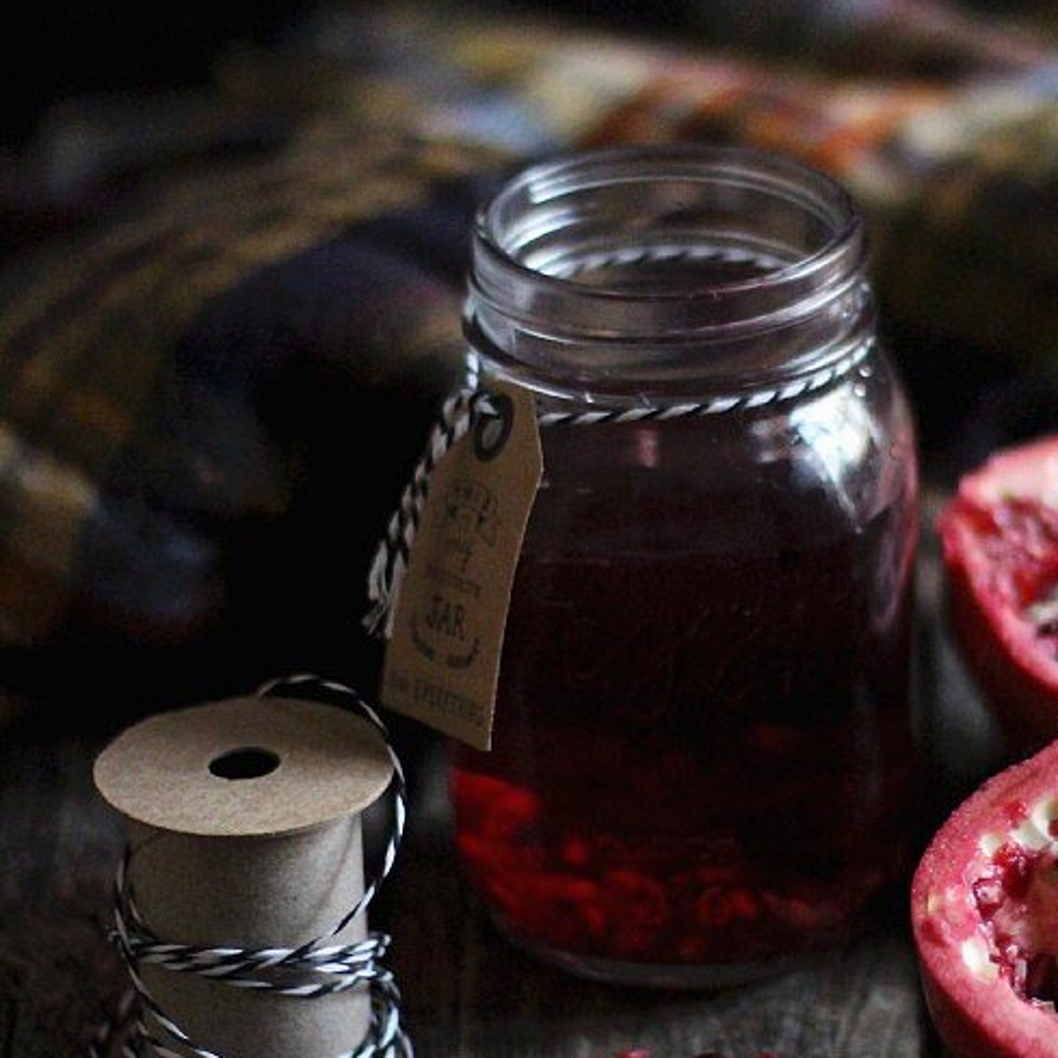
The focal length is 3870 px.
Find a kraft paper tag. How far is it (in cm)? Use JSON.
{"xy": [464, 574], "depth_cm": 60.1}
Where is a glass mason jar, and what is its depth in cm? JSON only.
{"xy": [695, 567], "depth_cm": 60.0}
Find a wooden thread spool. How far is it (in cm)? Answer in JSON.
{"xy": [245, 918], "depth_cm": 57.8}
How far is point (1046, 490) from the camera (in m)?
0.675
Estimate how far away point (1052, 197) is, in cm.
75.7
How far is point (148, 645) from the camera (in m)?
0.661
